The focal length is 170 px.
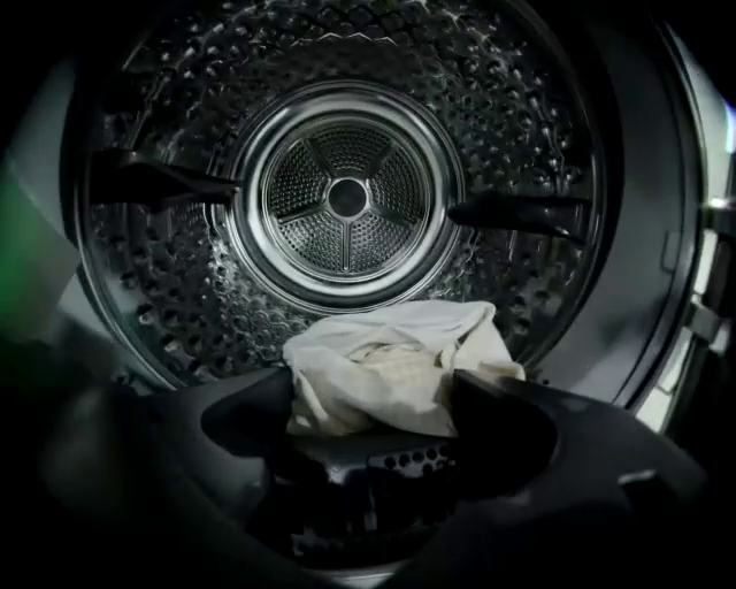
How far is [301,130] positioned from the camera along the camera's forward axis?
1.049 ft

